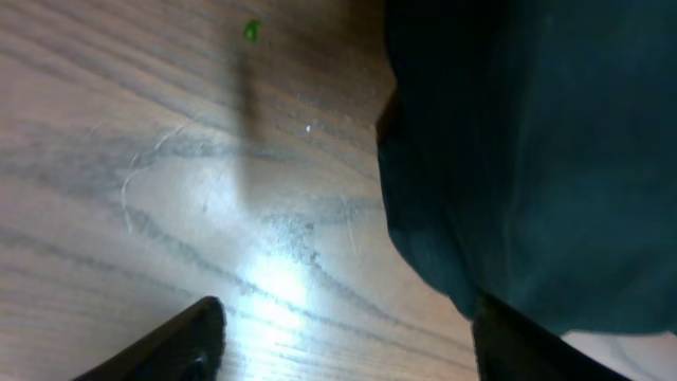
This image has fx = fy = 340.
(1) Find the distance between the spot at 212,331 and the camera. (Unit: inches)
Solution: 3.5
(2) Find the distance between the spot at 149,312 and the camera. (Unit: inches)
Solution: 6.6
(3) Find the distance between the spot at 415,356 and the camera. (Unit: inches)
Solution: 7.8
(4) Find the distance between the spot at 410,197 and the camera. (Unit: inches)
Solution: 5.7
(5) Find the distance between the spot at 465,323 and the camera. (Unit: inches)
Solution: 3.4
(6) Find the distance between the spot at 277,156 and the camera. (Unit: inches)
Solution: 5.9
